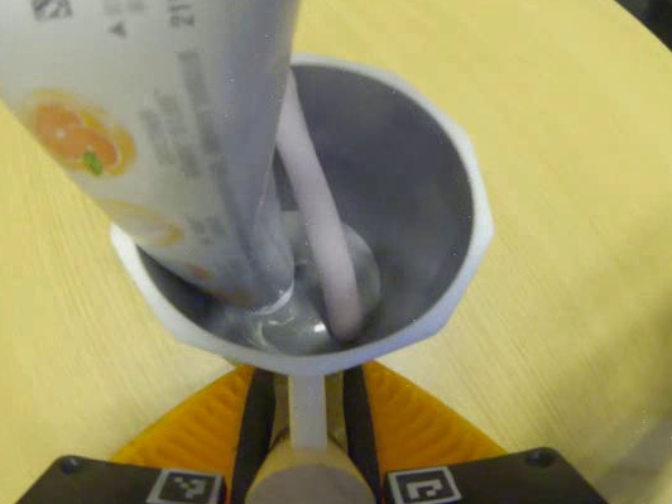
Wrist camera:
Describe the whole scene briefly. A gripper with orange, ribbed fingers is at a white cup with a grey interior, above a pale yellow wood-look surface. A printed tube and a slender pale pink stick, probably a toothbrush handle, stand inside the cup.
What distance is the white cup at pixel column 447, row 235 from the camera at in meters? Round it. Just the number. 0.10
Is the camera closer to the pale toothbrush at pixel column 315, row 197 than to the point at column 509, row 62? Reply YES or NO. YES.
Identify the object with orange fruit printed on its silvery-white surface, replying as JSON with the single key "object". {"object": "tube"}
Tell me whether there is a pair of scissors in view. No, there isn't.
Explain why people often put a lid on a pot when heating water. A lid traps heat and steam, so the water boils sooner and uses less energy.
